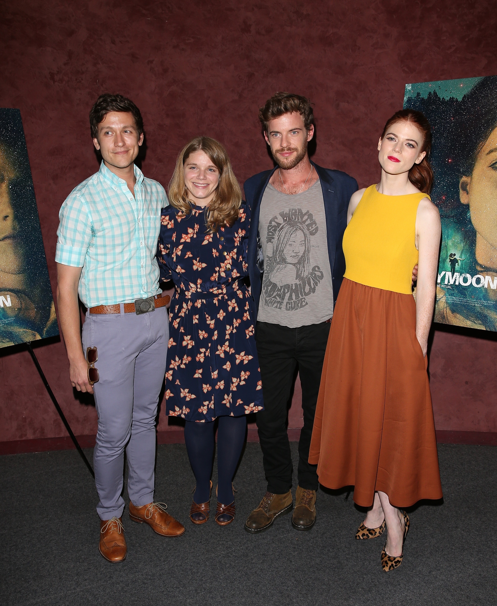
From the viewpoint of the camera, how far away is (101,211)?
6.59 ft

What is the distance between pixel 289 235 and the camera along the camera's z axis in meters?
2.22

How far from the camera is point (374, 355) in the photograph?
1.96m

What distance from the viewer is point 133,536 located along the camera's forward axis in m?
2.36

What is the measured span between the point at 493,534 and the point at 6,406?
295 centimetres

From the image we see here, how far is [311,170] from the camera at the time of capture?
2.30 meters

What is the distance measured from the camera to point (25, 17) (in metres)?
2.70

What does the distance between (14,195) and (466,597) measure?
2.83 m

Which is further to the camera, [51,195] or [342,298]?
[51,195]

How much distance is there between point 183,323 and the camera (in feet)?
7.30

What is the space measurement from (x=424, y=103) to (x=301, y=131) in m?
0.75

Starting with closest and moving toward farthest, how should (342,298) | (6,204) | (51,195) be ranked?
(342,298), (6,204), (51,195)

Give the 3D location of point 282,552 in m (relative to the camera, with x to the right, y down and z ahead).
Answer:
(0.16, 1.17, 2.22)

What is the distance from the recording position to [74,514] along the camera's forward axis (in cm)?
253

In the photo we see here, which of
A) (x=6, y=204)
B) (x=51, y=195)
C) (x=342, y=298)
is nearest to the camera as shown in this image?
(x=342, y=298)

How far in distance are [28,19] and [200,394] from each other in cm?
235

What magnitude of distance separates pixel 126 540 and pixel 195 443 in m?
0.59

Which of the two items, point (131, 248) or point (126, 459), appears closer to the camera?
point (131, 248)

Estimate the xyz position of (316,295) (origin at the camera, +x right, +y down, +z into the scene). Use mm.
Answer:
(323, -36, 2238)

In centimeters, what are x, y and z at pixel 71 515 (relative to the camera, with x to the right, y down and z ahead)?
(-95, 113, 253)

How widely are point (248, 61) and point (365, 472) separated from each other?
7.79 ft

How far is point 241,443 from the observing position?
2.39 m

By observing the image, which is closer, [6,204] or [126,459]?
[6,204]
